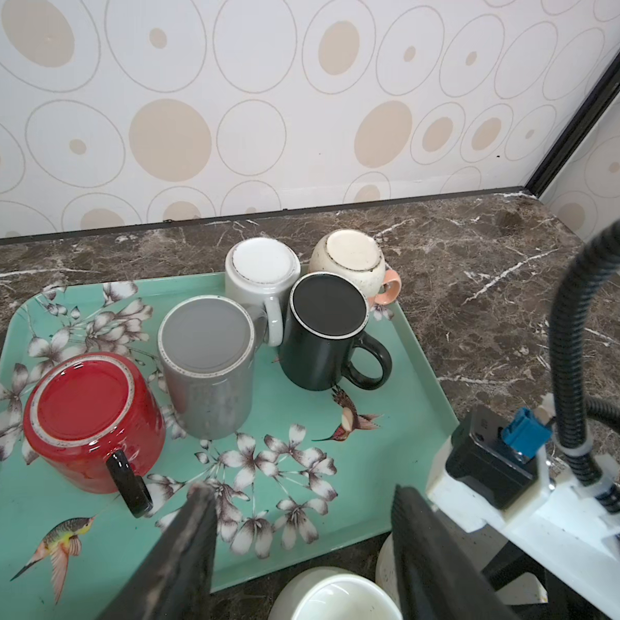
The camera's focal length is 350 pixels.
> If this image had been mistakenly mirrored left-to-right, on which side of the peach-handled mug located at column 347, row 252 would the grey mug located at column 210, row 337 appear, right or left?
right
> Which side of the peach-handled mug located at column 347, row 252 needs a block so the red mug located at column 93, row 420 can't slide sideways into it, right or left, from the camera's view?
left
> If rows were numbered upward starting from the bottom edge, which of the peach-handled mug located at column 347, row 252 or the red mug located at column 93, row 420 would be in a lower-numbered row?
the red mug
> If the black mug located at column 327, row 313 and the red mug located at column 93, row 420 got mixed up and traded places, where would the black mug located at column 327, row 313 sit relative to the red mug located at column 93, row 420 afterward, right or left?
left
> Which way should the grey mug located at column 210, row 337 be pushed to move it toward the nearest side edge of the photo, left or right?
left
